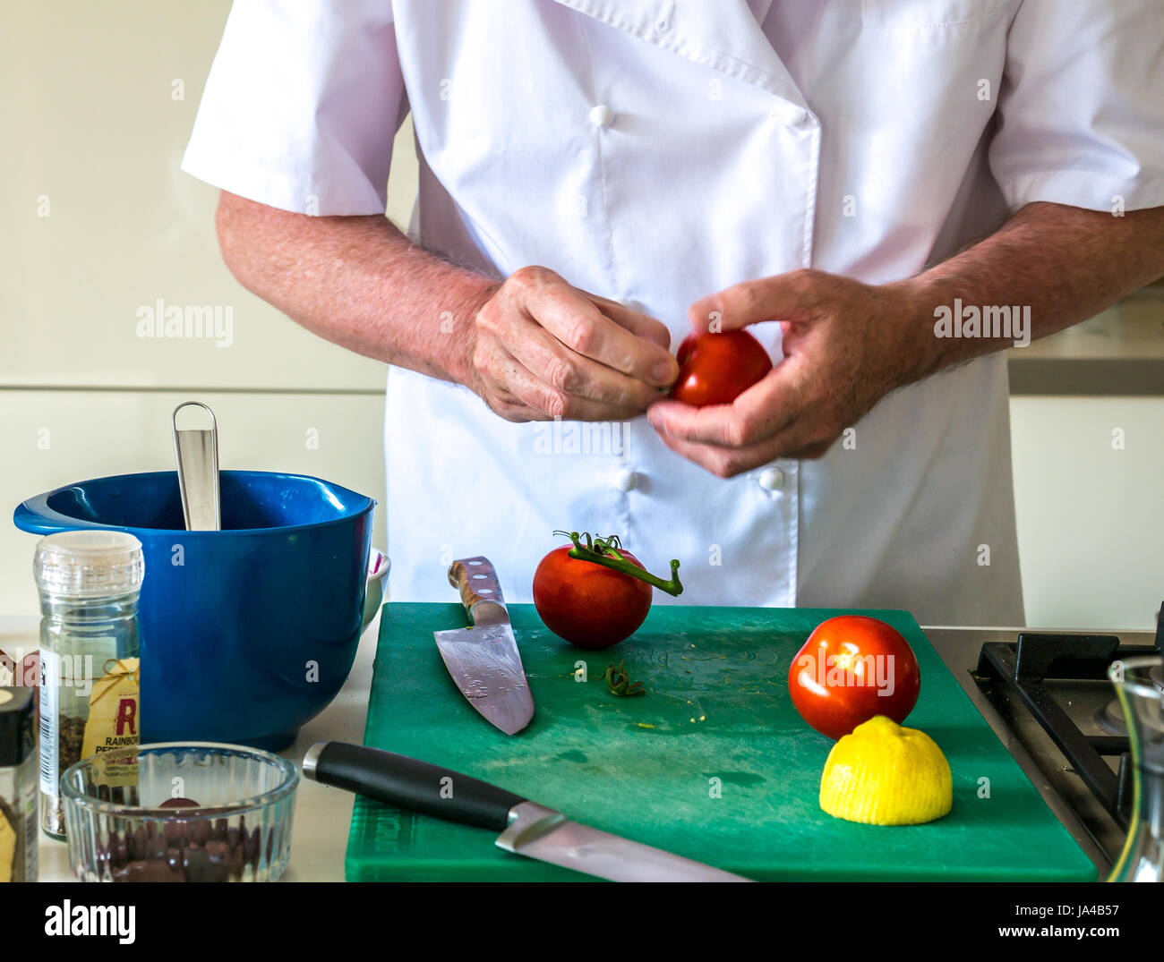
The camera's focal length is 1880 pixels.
<question>Please verify whether the lens is less than 0.45 m from the glass bowl seen at (179, 812).
[A] Yes
[B] No</question>
<answer>[B]</answer>
<question>Do you think the blue mixing bowl seen at (233, 597) or the tomato with green stem seen at (596, 591) is closer to the camera?
[A] the blue mixing bowl
[B] the tomato with green stem</question>
<answer>[A]</answer>
<question>Who is nearer to the camera, point (976, 443) or the knife with metal blade seen at (499, 814)?
[A] point (976, 443)
[B] the knife with metal blade seen at (499, 814)</question>
<answer>[B]</answer>
